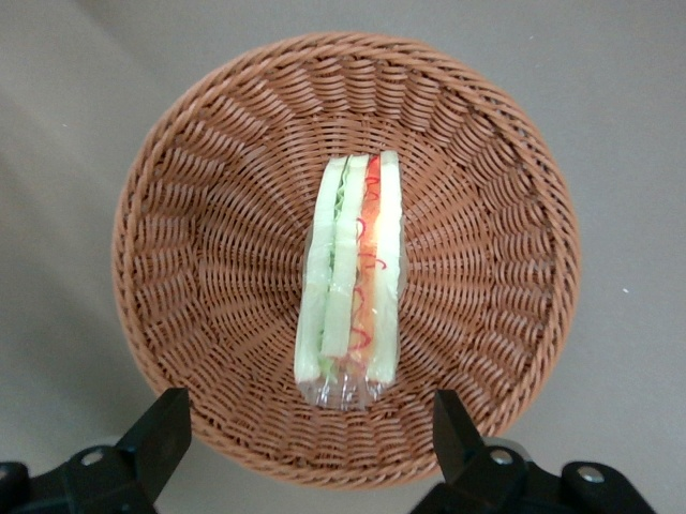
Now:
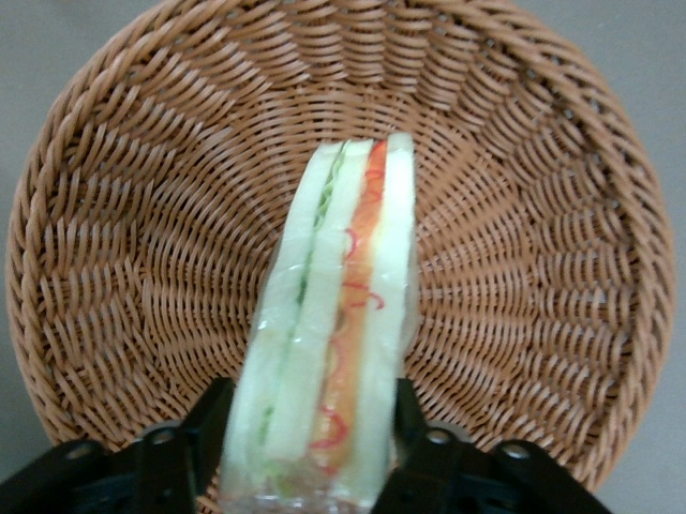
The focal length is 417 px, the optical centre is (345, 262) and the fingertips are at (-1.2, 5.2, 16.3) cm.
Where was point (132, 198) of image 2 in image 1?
[193, 199]
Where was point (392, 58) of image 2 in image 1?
[381, 96]
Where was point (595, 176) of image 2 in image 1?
[523, 179]
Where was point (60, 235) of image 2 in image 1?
[147, 226]
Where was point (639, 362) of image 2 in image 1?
[556, 309]
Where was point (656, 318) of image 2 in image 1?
[569, 280]
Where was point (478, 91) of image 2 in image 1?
[443, 119]
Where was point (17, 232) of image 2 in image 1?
[121, 223]
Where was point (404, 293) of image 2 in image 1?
[399, 259]
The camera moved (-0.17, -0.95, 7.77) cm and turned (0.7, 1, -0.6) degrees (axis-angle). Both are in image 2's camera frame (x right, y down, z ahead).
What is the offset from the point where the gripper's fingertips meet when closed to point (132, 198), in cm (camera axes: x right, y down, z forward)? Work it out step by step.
Match in image 1: (193, 199)
Lens distortion: small
With the camera's turn undone = (193, 199) rotated by (-0.7, -1, 0.6) degrees = (186, 202)
Shift in x = 186 - 132 = 54 px
Pixels from centre = 186 - 345 = -159 px
Depth = (focal length · move right - pixels from centre · move ahead) / shift = (417 · (-0.17) - (-159) · 7.77) / 54 = (-70.89 - (-1235.43)) / 54 = 1164.54 / 54 = 21.6 cm
Right of the camera = (x - centre x) · depth / focal length = (132 - 345) · 21.6 / 417 = -11.0 cm
Down from the camera = (y - centre y) · depth / focal length = (198 - 262) · 21.6 / 417 = -3.3 cm
From the fingertips = (right, down, depth) - fingertips = (-11.0, -3.3, 21.6) - (-1.2, 5.2, 16.3) = (-9.8, -8.5, 5.3) cm
Would closing now pinch that exact spot? no
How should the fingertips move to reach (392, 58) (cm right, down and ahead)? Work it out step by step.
Match in image 1: (381, 96)
Lens distortion: small
With the camera's turn undone = (381, 96) rotated by (-0.7, -1, 0.6) degrees = (375, 102)
Shift in y = 102 - 58 = 44 px
Pixels from centre = 102 - 262 = -160 px
Depth = (focal length · move down - pixels from centre · move ahead) / shift = (417 · (-0.95) - (-160) · 7.77) / 44 = (-396.15 - (-1243.2)) / 44 = 847.05 / 44 = 19.3 cm
Right of the camera = (x - centre x) · depth / focal length = (392 - 345) · 19.3 / 417 = 2.2 cm
Down from the camera = (y - centre y) · depth / focal length = (58 - 262) · 19.3 / 417 = -9.4 cm
From the fingertips = (right, down, depth) - fingertips = (2.2, -9.4, 19.3) - (-1.2, 5.2, 16.3) = (3.4, -14.6, 3.0) cm
Would closing now pinch that exact spot? no
